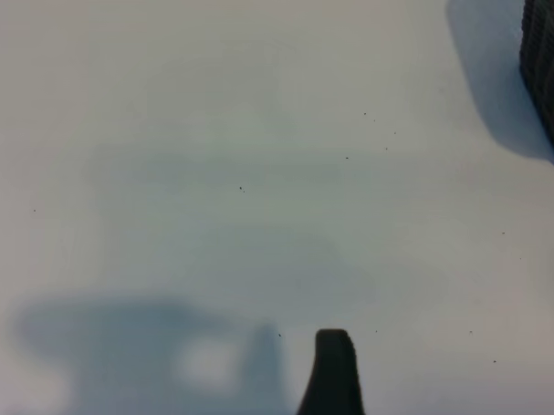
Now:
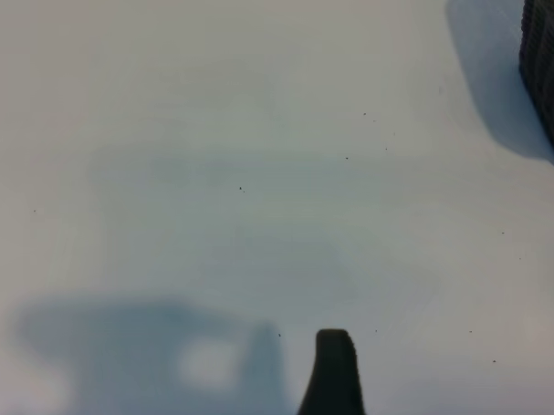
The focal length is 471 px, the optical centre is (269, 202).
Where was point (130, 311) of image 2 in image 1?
[130, 311]
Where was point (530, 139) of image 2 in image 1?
[531, 139]
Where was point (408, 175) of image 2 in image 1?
[408, 175]
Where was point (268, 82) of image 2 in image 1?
[268, 81]
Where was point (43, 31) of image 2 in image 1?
[42, 29]
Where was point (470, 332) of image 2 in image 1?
[470, 332]
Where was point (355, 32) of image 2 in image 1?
[355, 31]
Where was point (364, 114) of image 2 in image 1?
[364, 114]
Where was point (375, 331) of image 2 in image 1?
[375, 331]
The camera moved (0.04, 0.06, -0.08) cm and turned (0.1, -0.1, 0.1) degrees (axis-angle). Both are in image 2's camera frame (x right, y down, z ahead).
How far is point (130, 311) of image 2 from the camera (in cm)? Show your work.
In image 1: (130, 311)
Lens distortion: small
Corrected for the turn = (130, 311) rotated by (-0.1, 0.1, -0.1) degrees = (131, 312)
Shift in x = 131 - 130 = 1 px, too small to triangulate
Depth ~ 29.5 cm
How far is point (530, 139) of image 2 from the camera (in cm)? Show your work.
In image 1: (531, 139)
Lens distortion: small
Corrected for the turn = (531, 139) rotated by (-0.1, 0.1, -0.1) degrees = (532, 139)
Shift in x = 532 - 530 = 2 px, too small to triangulate
Depth ~ 36.8 cm
